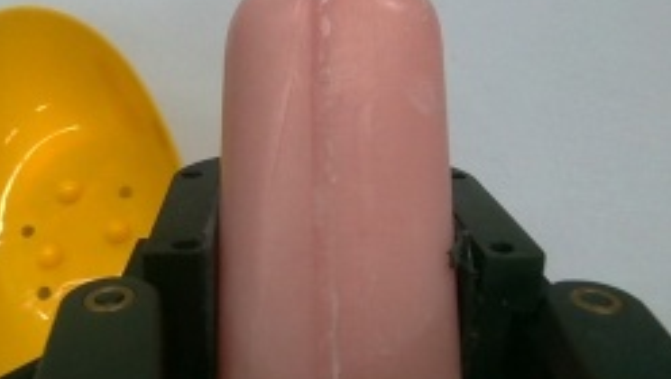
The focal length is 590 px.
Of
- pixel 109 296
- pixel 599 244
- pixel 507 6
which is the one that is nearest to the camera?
pixel 109 296

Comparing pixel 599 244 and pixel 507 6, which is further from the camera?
pixel 507 6

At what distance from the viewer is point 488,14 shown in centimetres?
24.8

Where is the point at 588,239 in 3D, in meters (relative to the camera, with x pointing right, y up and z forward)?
(0.088, -0.018, 0.214)

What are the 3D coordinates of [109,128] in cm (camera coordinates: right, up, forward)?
(-7.2, 1.9, 18.1)

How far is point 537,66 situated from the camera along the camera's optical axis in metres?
0.24

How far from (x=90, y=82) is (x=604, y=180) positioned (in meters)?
0.18

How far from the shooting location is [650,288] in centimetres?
21.0

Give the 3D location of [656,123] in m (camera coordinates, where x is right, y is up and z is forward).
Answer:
(0.121, 0.025, 0.236)

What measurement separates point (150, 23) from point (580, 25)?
17.3cm

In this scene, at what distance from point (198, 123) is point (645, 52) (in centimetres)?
17.9

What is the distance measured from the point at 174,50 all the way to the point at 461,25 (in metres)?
0.11

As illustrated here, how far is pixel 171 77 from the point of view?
0.728 feet

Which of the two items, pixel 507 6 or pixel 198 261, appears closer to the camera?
pixel 198 261

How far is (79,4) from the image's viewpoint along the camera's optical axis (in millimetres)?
230

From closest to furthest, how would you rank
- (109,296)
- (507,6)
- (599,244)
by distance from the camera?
1. (109,296)
2. (599,244)
3. (507,6)

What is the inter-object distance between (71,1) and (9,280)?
0.12 metres

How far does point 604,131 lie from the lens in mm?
232

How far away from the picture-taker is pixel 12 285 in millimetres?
166

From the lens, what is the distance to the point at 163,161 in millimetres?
179

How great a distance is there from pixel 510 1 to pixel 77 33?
0.17 meters

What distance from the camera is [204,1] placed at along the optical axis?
237 mm
